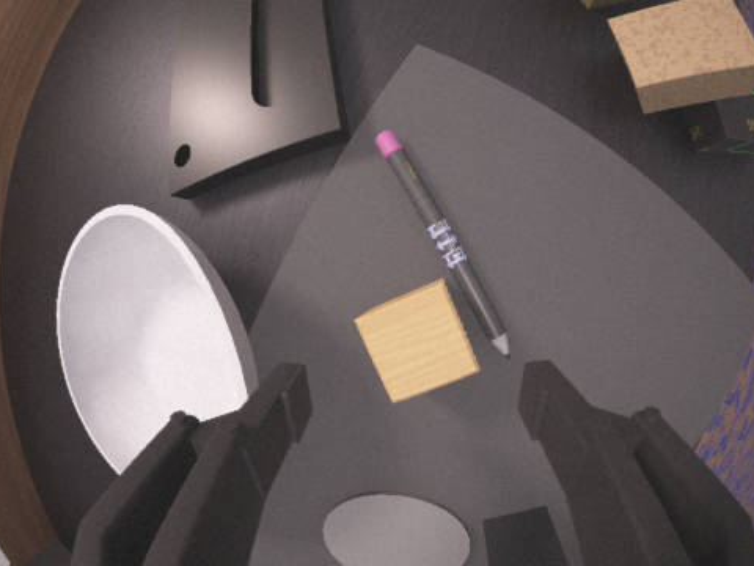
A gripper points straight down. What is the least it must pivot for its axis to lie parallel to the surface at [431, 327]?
about 90 deg
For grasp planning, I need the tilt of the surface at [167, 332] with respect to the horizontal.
about 0 deg
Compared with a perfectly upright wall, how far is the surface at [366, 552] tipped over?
about 90 deg
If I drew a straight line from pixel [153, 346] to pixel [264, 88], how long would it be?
about 171 millimeters
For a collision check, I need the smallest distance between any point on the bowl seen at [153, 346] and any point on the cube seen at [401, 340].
about 45 millimeters
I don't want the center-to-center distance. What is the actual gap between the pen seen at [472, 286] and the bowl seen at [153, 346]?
about 88 millimeters
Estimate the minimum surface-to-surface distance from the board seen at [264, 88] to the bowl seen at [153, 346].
about 24 millimeters
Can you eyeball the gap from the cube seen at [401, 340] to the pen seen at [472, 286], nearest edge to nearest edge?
about 4 millimeters
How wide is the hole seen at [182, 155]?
about 14 millimeters
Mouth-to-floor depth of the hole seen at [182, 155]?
about 10 millimeters
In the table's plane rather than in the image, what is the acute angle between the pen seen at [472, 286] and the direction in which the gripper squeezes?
about 61 deg
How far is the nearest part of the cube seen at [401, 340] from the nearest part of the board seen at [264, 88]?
about 80 millimeters
